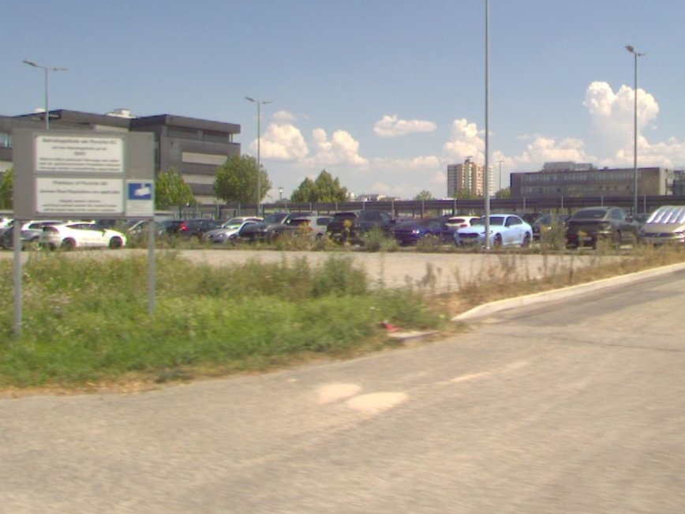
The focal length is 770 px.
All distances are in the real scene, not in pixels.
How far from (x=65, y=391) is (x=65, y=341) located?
4.02ft

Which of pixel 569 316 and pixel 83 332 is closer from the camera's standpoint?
pixel 83 332

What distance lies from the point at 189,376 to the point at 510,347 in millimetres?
3471

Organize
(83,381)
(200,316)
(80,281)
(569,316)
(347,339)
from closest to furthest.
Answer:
(83,381) → (347,339) → (200,316) → (569,316) → (80,281)

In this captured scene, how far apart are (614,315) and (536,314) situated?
3.72ft

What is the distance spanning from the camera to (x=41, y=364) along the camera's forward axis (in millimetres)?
8487

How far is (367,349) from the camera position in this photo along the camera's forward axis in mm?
8682

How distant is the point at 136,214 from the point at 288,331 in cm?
238

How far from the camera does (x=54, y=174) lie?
953 cm

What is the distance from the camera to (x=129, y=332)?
9170 millimetres

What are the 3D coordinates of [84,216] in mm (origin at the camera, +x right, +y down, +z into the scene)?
(-2976, -463, 9629)

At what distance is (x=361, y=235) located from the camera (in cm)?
3181

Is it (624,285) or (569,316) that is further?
(624,285)

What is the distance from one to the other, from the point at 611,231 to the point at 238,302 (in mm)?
18110

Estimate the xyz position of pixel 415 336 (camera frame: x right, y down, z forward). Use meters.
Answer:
(0.87, 0.90, 9.09)

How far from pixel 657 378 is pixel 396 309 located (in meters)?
3.84

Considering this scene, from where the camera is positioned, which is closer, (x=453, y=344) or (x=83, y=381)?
(x=83, y=381)

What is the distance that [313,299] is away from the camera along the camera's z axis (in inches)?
399

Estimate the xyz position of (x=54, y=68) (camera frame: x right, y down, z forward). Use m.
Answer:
(-16.71, -10.73, 48.58)

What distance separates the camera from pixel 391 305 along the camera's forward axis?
9.92 m

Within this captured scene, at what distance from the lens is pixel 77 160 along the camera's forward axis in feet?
31.4

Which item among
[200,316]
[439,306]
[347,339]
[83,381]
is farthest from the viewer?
[439,306]

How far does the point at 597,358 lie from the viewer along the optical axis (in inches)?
304
